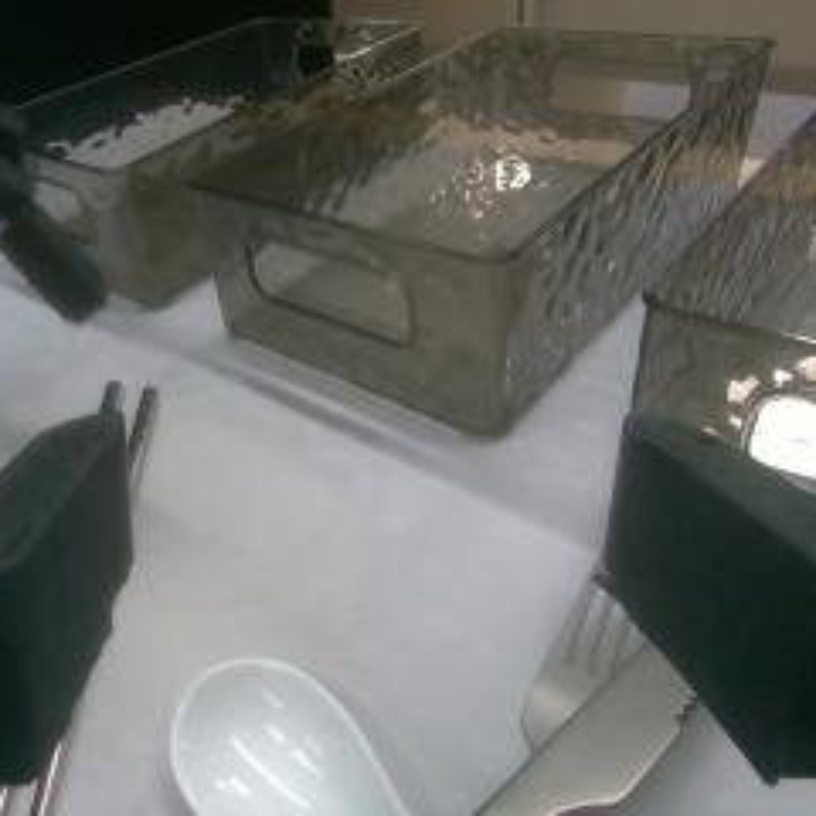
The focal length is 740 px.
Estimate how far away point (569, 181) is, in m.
0.439
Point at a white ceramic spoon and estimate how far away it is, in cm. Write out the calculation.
Location: (273, 753)
Endpoints: (171, 736), (365, 736)
Size in the image = 365 - 171 = 194 px
Actual size ≈ 5.2 cm
Depth = focal length × actual size / size in the image = 740 × 5.2 / 194 = 19.8 cm
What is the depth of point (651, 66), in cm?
40.7
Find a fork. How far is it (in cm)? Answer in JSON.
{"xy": [579, 654], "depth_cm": 20.6}
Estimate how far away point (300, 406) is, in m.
0.308
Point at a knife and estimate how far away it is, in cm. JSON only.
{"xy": [589, 756], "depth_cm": 16.9}
